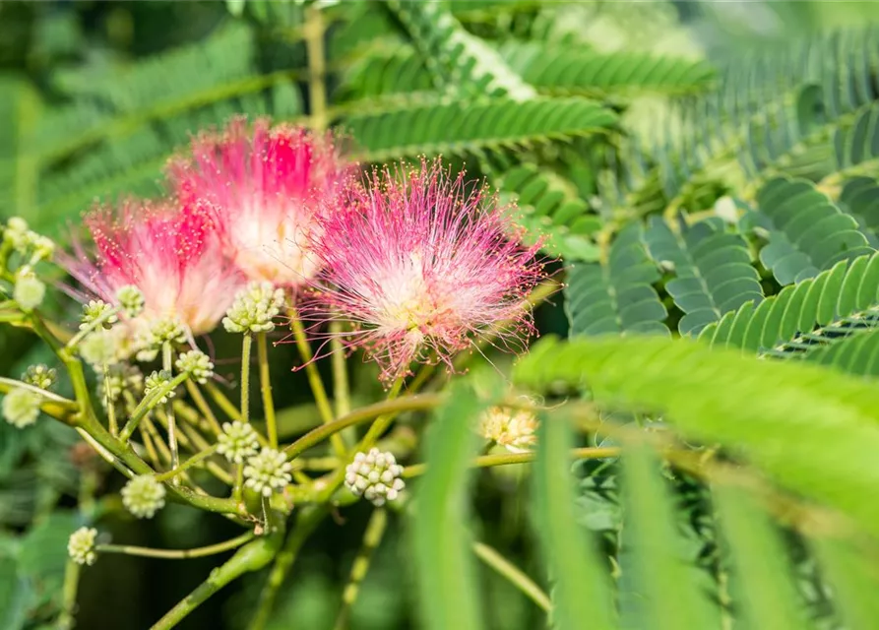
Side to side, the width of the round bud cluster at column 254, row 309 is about 14 millimeters.
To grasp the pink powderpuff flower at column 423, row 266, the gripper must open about 46 millimeters.
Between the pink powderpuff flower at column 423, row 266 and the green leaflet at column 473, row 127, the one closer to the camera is the pink powderpuff flower.
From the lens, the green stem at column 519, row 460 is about 228 millimeters away.
